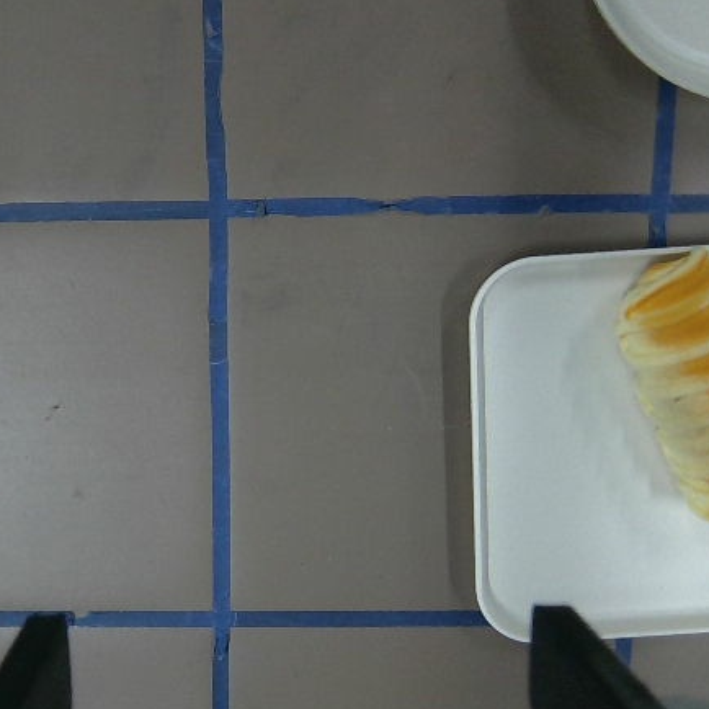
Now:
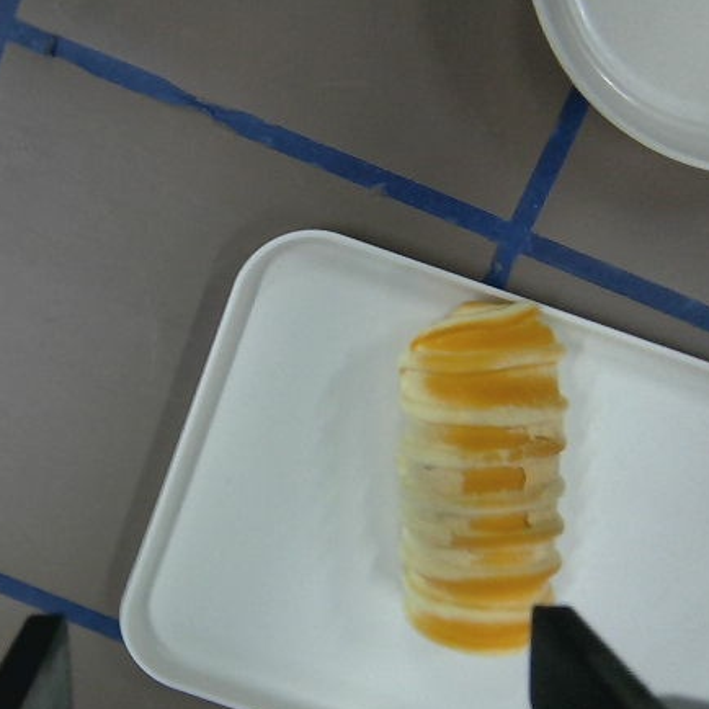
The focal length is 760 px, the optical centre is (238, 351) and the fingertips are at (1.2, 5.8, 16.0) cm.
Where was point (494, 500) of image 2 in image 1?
out of view
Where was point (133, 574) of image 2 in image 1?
[476, 569]
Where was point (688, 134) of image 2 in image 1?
out of view
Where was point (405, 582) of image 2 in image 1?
[687, 490]
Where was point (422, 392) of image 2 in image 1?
[651, 347]
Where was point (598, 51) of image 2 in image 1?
[672, 46]
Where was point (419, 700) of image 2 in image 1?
out of view
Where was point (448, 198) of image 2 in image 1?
[598, 196]
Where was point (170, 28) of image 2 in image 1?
[346, 159]
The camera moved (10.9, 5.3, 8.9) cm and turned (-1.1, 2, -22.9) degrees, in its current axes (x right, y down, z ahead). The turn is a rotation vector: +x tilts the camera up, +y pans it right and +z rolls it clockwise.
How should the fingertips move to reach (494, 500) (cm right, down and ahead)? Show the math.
Same point in image 1: out of view, so can't triangulate
Estimated depth ≈ 29.9 cm
Right of the camera = (x - centre x) · depth / focal length = (494 - 238) · 29.9 / 760 = 10.1 cm
Down from the camera = (y - centre y) · depth / focal length = (500 - 351) · 29.9 / 760 = 5.9 cm
From the fingertips = (right, down, depth) - fingertips = (10.1, 5.9, 29.9) - (1.2, 5.8, 16.0) = (8.9, 0.1, 13.9) cm
Between the fingers? no
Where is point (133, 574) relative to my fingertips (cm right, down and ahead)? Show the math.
Same point in image 1: (476, 569)
Lens distortion: small
Without the rotation = (476, 569) rotated by (1.1, -2, 22.9) degrees = (348, 621)
Disparity in x = 348 - 133 = 215 px
Pixels from centre = 348 - 238 = 110 px
Depth = (focal length · move right - pixels from centre · move ahead) / disparity = (760 · 10.9 - 110 · 8.9) / 215 = (8284 - 979) / 215 = 7305 / 215 = 34.0 cm
Right of the camera = (x - centre x) · depth / focal length = (133 - 238) · 34.0 / 760 = -4.7 cm
Down from the camera = (y - centre y) · depth / focal length = (574 - 351) · 34.0 / 760 = 10.0 cm
From the fingertips = (right, down, depth) - fingertips = (-4.7, 10.0, 34.0) - (1.2, 5.8, 16.0) = (-5.9, 4.2, 18.0) cm
Between the fingers? no
